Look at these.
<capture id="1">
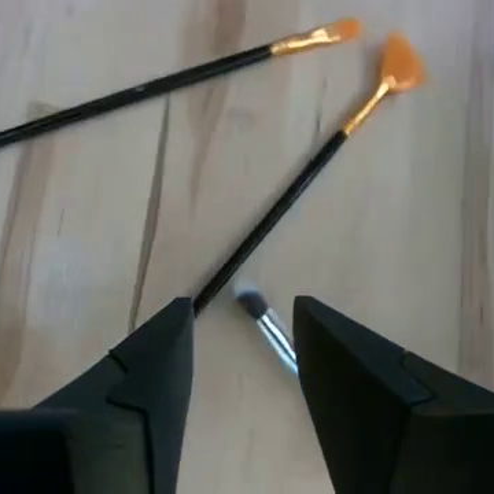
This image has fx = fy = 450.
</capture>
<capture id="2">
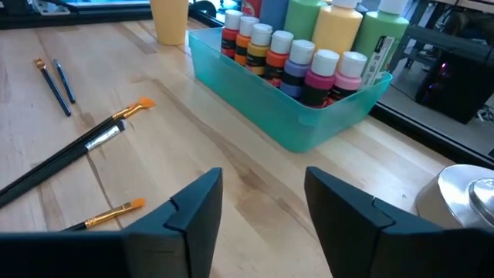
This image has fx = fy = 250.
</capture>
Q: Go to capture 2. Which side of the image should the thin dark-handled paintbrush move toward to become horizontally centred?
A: Right
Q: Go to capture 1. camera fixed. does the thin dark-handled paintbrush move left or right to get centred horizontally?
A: Left
